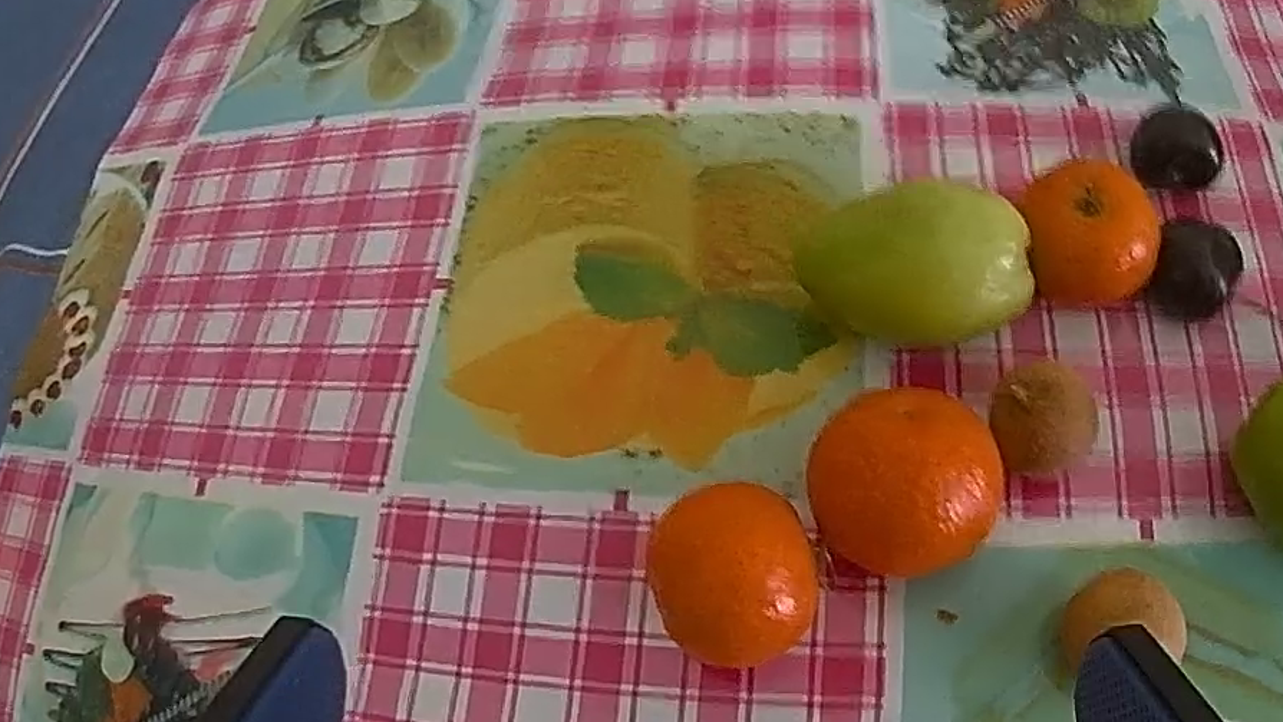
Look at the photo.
<question>To get rid of the green apple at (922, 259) with a single half-width crop, which side should I cut away, right or left?</question>
<answer>right</answer>
<question>Should the camera pan left to bring the green apple to the centre of the shot?</question>
<answer>no</answer>
